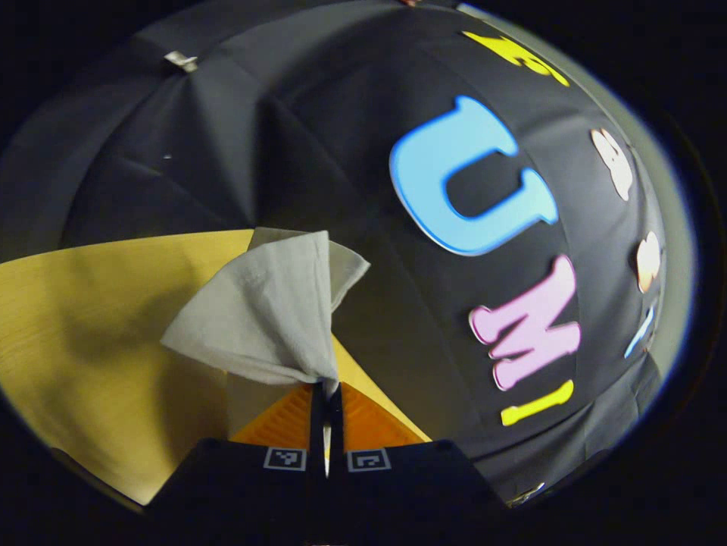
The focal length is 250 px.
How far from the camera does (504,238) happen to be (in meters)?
0.42

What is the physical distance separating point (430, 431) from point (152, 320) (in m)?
0.98

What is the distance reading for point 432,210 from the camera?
43.8 centimetres

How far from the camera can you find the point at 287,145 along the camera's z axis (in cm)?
46.6

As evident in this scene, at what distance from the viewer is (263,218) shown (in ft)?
1.91

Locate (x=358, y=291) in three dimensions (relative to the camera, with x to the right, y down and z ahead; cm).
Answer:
(-1.1, 5.0, 57.6)

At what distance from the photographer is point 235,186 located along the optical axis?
50.6cm

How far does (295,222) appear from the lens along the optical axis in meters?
0.55

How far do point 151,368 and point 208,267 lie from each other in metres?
0.24

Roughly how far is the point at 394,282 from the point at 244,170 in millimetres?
475

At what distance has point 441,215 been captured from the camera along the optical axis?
0.44m

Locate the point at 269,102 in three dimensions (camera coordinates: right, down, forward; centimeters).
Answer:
(-20.3, -46.6, 40.9)

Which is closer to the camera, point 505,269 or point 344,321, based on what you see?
point 505,269

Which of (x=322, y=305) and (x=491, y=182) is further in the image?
(x=491, y=182)

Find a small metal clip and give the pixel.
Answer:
(179, 60)

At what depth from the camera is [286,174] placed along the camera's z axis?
499 mm

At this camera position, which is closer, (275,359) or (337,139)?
(275,359)

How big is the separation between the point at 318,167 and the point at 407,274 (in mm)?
325
